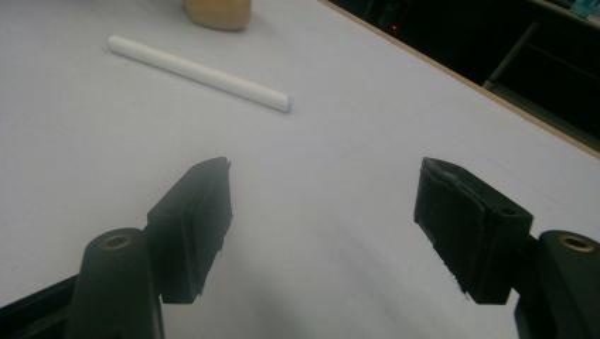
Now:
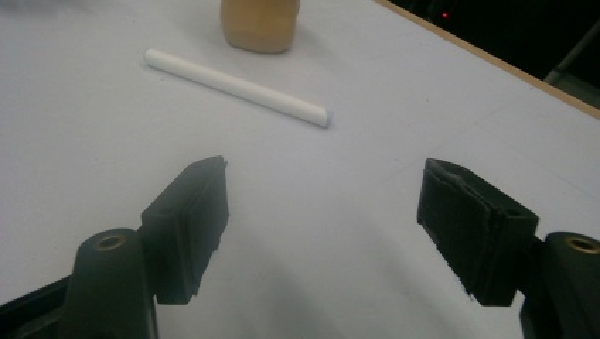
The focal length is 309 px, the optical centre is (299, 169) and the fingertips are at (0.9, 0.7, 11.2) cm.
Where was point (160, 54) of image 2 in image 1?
[124, 40]
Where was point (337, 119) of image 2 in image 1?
[296, 104]
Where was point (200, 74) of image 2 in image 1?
[165, 60]
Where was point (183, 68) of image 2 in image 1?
[148, 54]
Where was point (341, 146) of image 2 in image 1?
[302, 129]
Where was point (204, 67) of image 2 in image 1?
[170, 54]
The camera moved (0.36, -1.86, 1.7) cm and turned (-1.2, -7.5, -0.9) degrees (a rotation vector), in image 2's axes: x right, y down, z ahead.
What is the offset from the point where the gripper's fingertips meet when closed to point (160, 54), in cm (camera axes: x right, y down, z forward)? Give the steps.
In image 1: (124, 40)
Lens distortion: small, but the parallax is too slight for a reliable depth
Depth: about 22.6 cm
Right of the camera = (x - centre x) * depth / focal length = (160 - 299) * 22.6 / 309 = -10.2 cm
Down from the camera = (y - centre y) * depth / focal length = (54 - 169) * 22.6 / 309 = -8.4 cm
Offset = (right, down, depth) - fingertips = (-10.2, -8.4, 22.6) - (0.9, 0.7, 11.2) = (-11.1, -9.1, 11.4) cm
Between the fingers? no
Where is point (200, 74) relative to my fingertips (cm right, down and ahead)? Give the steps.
In image 1: (165, 60)
Lens distortion: small
With the camera's turn undone = (165, 60) rotated by (1.2, 7.5, 0.9) degrees = (212, 56)
Shift in y = 56 - 74 = -18 px
Pixels from centre = 56 - 169 = -113 px
Depth = (focal length * move down - pixels from centre * move ahead) / shift = (309 * (-1.86) - (-113) * 1.7) / (-18) = (-574.74 - (-192.1)) / (-18) = -382.64 / (-18) = 21.3 cm
Right of the camera = (x - centre x) * depth / focal length = (200 - 299) * 21.3 / 309 = -6.8 cm
Down from the camera = (y - centre y) * depth / focal length = (74 - 169) * 21.3 / 309 = -6.5 cm
Offset = (right, down, depth) - fingertips = (-6.8, -6.5, 21.3) - (0.9, 0.7, 11.2) = (-7.7, -7.2, 10.1) cm
Between the fingers? no
